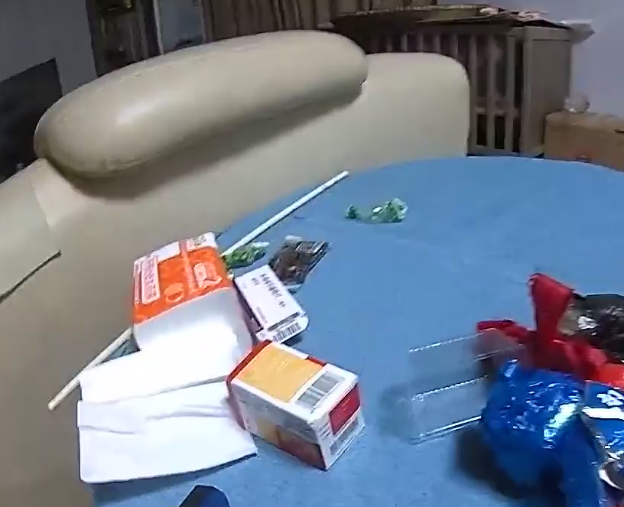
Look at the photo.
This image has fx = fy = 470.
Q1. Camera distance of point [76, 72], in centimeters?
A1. ~373.3 cm.

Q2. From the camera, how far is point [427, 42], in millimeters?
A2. ~2256 mm.

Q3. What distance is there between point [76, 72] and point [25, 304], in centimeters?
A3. ~417.1 cm.

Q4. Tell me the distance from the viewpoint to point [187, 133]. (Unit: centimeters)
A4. ~55.7 cm.

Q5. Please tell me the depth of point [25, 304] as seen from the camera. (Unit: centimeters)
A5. ~47.8 cm.

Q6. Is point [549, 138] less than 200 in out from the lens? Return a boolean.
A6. True

